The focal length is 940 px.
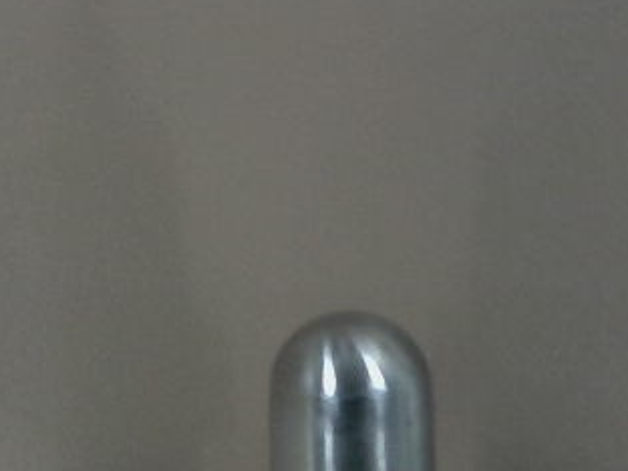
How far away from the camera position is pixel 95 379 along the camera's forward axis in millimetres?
212

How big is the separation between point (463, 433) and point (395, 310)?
32 mm

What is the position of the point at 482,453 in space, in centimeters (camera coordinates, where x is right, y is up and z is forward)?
(3.8, -5.0, 22.1)

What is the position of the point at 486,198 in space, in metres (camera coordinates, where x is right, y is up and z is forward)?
(0.039, 0.009, 0.216)

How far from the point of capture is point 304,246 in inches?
8.41

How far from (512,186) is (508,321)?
3.1 centimetres

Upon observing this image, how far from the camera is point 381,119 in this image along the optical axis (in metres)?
0.213

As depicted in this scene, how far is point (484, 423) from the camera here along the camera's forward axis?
221mm

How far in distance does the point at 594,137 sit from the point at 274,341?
0.087 m

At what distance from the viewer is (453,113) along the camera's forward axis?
0.214 metres

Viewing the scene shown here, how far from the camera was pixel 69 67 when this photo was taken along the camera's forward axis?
8.08 inches

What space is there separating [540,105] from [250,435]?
0.329ft

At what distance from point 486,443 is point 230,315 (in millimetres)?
66

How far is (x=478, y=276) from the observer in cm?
21.8

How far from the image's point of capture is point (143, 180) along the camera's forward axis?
8.23 inches

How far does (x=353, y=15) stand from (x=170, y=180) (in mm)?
56

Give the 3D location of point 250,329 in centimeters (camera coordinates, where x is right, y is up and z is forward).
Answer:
(-1.4, -2.1, 21.4)

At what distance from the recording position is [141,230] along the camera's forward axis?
0.210 meters
